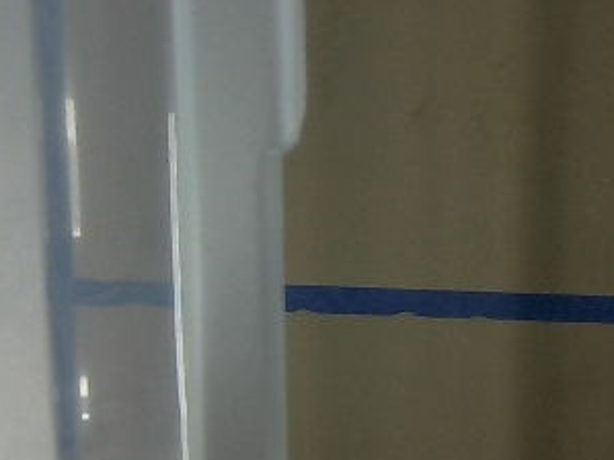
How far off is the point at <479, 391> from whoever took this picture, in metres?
0.34 metres
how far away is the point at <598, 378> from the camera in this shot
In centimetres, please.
33 centimetres
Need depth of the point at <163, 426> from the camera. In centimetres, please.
35 centimetres
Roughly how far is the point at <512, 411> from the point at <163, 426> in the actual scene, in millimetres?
124 millimetres
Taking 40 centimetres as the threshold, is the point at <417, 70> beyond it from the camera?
No
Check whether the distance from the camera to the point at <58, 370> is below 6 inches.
No
